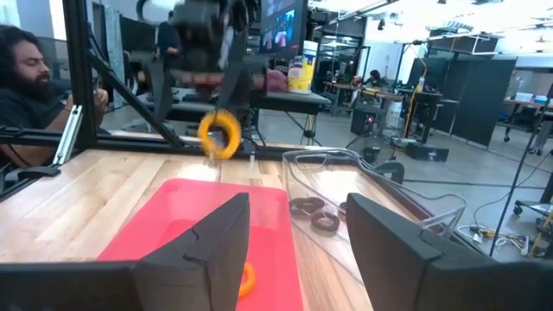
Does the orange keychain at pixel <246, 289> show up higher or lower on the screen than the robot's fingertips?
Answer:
Lower.
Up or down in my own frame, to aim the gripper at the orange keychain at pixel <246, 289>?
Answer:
Down.
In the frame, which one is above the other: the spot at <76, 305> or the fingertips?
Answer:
The fingertips.
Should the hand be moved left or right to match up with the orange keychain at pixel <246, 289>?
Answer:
Left.
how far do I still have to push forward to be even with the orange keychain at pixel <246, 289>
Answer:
6.0 inches.
